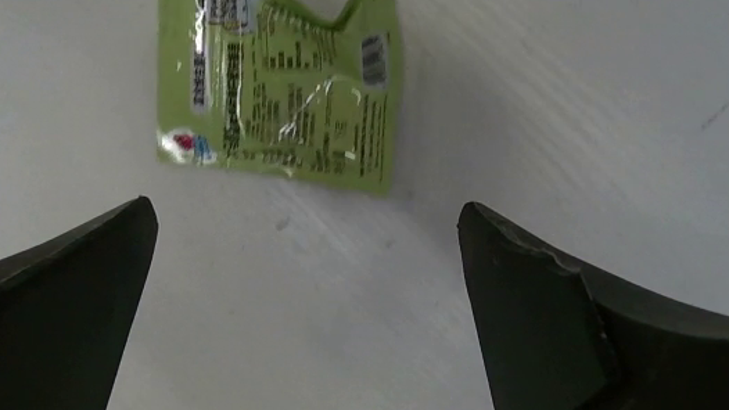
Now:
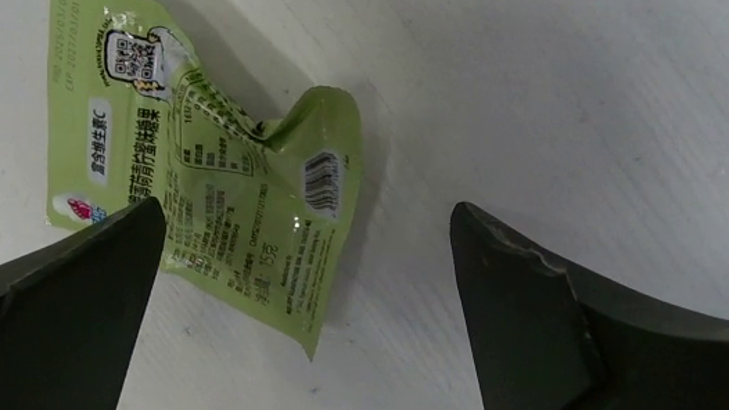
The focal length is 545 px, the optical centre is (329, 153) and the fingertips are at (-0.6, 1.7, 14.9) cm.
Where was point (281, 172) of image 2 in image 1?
[346, 54]
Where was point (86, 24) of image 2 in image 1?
out of view
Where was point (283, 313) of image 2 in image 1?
[358, 176]
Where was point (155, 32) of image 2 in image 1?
out of view
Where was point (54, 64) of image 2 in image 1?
[163, 24]
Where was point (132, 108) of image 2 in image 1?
[223, 45]
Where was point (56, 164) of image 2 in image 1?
[164, 108]
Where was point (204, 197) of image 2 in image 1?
[287, 95]
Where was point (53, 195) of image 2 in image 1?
[162, 135]
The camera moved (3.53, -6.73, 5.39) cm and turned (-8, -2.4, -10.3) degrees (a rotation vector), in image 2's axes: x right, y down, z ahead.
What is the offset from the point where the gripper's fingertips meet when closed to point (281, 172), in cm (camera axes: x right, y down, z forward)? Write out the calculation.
Match in image 1: (346, 54)
Lens distortion: small
Without the rotation = (346, 54) rotated by (8, 2.4, 10.3) degrees = (395, -20)
Disparity in y = -20 - 172 = -192 px
Pixels from centre = -20 - 153 = -173 px
Depth = (focal length × move down - pixels from centre × move ahead) / disparity = (545 × (-6.73) - (-173) × 5.39) / (-192) = (-3667.85 - (-932.47)) / (-192) = -2735.38 / (-192) = 14.2 cm
Right of the camera = (x - centre x) × depth / focal length = (281 - 329) × 14.2 / 545 = -1.3 cm
Down from the camera = (y - centre y) × depth / focal length = (172 - 153) × 14.2 / 545 = 0.5 cm
Offset = (right, down, depth) - fingertips = (-1.3, 0.5, 14.2) - (-0.6, 1.7, 14.9) = (-0.7, -1.2, -0.7) cm
If I closed now, would that point be between the fingertips? maybe
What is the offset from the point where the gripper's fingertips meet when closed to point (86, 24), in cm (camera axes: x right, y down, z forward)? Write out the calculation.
Match in image 1: out of view, so can't triangulate
Depth ≈ 14.8 cm
Right of the camera = (x - centre x) × depth / focal length = (86 - 329) × 14.8 / 545 = -6.6 cm
Down from the camera = (y - centre y) × depth / focal length = (24 - 153) × 14.8 / 545 = -3.5 cm
Offset = (right, down, depth) - fingertips = (-6.6, -3.5, 14.8) - (-0.6, 1.7, 14.9) = (-6.0, -5.2, -0.1) cm
If I closed now, would that point be between the fingertips? no
